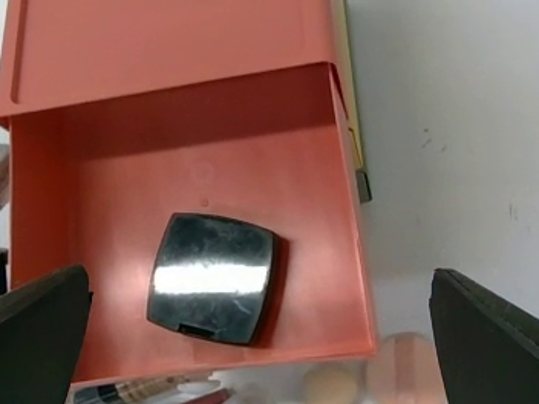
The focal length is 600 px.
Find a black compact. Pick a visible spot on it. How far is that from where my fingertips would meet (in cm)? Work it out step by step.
Where the fingertips would meet: pixel (256, 282), depth: about 14.9 cm
Black compact: pixel (213, 274), depth: about 32.4 cm
Ahead = object depth - fingertip depth = 32.4 - 14.9 = 17.5 cm
Right of the fingertips: about -3.0 cm
Down from the fingertips: about 1.8 cm
Distance = sqrt(ahead^2 + right^2 + down^2) = sqrt(17.5^2 + (-3.0)^2 + 1.8^2) = 17.8 cm
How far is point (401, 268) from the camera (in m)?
0.47
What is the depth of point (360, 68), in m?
0.53
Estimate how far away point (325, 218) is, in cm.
33.5
